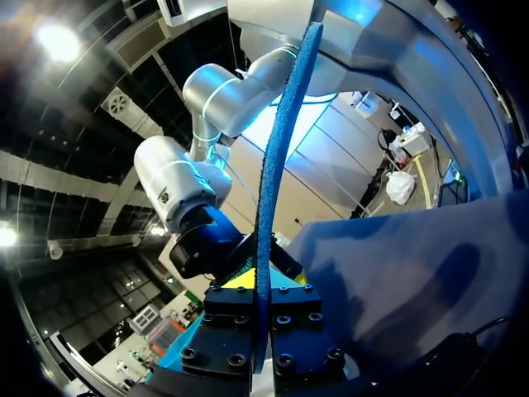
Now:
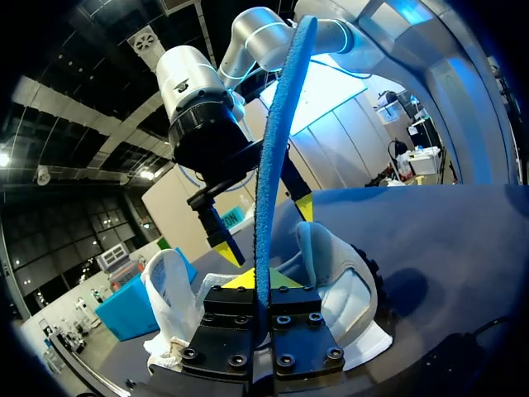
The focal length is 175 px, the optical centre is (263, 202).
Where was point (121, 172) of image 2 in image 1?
[131, 234]
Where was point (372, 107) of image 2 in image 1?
[349, 105]
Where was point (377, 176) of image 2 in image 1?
[376, 172]
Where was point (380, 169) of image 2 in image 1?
[377, 164]
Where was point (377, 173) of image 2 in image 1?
[375, 168]
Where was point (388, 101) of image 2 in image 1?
[362, 94]
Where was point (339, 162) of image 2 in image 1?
[336, 173]
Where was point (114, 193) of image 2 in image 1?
[130, 255]
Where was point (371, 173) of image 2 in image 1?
[370, 171]
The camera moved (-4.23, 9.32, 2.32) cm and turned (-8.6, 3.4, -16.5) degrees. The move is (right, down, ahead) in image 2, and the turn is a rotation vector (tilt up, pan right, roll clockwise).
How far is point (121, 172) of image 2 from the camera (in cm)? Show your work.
In image 1: (131, 234)
Lens distortion: too large to triangulate
Depth by eye ≈ 515.9 cm
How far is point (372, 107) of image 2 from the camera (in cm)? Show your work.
In image 1: (349, 105)
Lens distortion: too large to triangulate
Depth by eye ≈ 212.3 cm
